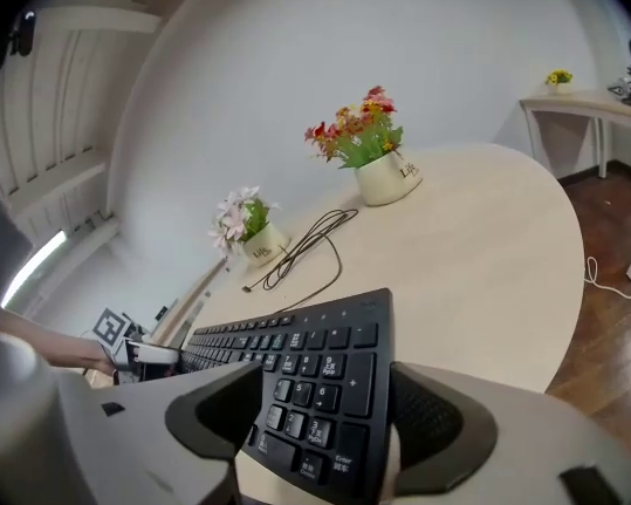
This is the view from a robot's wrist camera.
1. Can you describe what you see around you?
I'm looking over a pale table in a white-walled room, with my gripper's jaws around the end of a black keyboard. Behind the keyboard are a loose cable and two white pots of flowers, one with red and orange blooms and one with pale ones. There's another table with yellow flowers off to the right, above a brown floor, and someone's arm is visible on the left.
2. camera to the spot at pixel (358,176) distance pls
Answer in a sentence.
Seen from the camera, the spot at pixel (358,176) lies at a depth of 31 cm.
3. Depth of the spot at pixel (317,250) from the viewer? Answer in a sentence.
The spot at pixel (317,250) appears at a camera distance of 32 cm.
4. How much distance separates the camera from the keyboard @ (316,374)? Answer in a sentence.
The keyboard @ (316,374) appears at a camera distance of 11 cm.
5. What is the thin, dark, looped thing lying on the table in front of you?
It's a loosely bundled cable.
